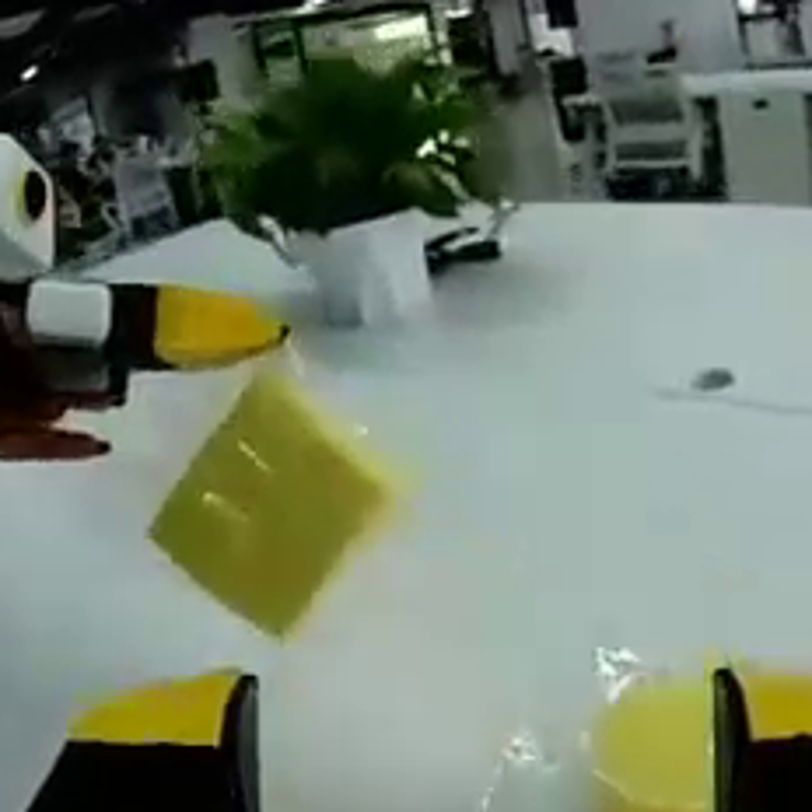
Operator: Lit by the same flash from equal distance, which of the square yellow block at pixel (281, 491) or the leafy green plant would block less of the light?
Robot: the square yellow block
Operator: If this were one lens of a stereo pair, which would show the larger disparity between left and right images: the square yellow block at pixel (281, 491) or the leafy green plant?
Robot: the square yellow block
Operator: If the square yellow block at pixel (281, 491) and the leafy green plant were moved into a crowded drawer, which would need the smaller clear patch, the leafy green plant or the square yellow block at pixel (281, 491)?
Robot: the square yellow block
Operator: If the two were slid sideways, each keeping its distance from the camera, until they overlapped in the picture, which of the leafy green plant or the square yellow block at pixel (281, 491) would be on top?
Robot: the square yellow block
